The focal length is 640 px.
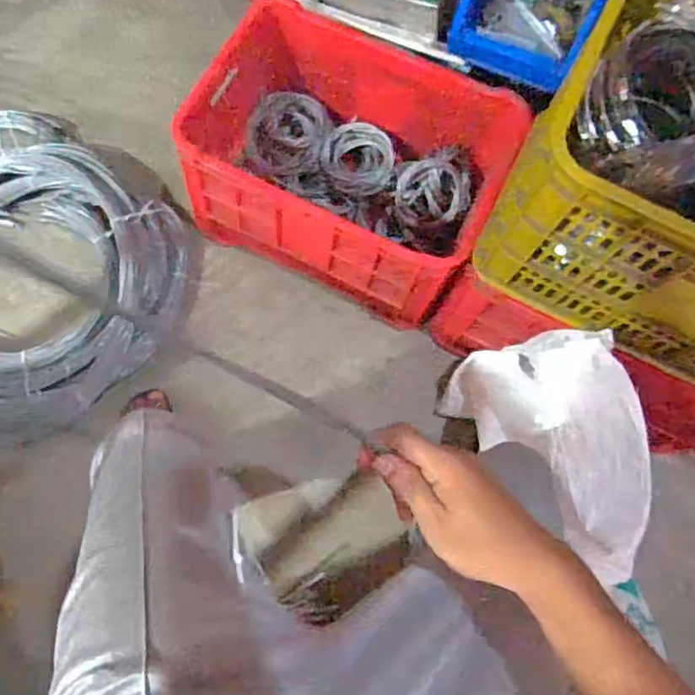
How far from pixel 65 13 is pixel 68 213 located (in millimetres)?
687

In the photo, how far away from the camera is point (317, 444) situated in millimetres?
1245

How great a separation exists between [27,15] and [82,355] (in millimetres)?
1031

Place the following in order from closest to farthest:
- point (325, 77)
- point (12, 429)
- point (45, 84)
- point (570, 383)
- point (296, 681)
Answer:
point (296, 681), point (570, 383), point (12, 429), point (325, 77), point (45, 84)

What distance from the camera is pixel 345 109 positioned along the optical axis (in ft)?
4.232

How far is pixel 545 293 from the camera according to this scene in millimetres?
960

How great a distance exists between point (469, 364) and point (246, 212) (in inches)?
19.46

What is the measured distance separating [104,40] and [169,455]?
4.784 ft

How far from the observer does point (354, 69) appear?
1250 millimetres

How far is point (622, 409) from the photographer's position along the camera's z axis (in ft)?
2.989

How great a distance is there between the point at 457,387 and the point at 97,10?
1.363m

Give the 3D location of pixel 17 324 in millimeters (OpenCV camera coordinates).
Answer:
(-679, -48, 1265)

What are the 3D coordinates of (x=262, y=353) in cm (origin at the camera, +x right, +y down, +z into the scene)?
(-17.9, 1.1, 133.0)

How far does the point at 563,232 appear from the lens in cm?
81.9

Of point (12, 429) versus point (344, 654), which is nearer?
point (344, 654)

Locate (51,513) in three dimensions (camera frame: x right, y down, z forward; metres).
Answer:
(-0.534, 0.296, 1.135)

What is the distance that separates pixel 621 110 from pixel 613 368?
33.5 centimetres

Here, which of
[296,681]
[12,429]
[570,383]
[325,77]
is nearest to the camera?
[296,681]

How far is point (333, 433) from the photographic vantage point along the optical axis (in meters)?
1.247

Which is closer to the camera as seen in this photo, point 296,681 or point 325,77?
point 296,681

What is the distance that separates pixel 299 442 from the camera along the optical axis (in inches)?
49.00

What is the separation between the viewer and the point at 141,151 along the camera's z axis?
1.756m
